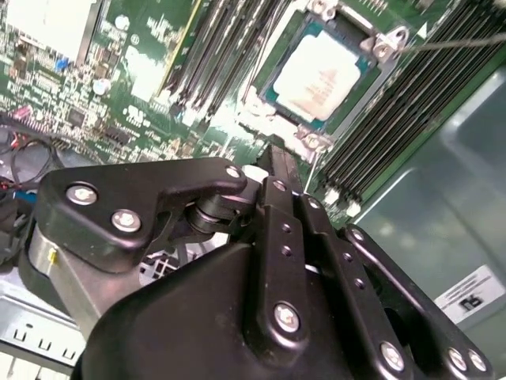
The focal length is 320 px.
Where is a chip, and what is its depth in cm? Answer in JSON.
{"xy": [320, 75], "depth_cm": 19.4}
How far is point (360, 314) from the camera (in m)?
0.07
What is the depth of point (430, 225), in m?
0.18
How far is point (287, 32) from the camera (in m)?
0.19
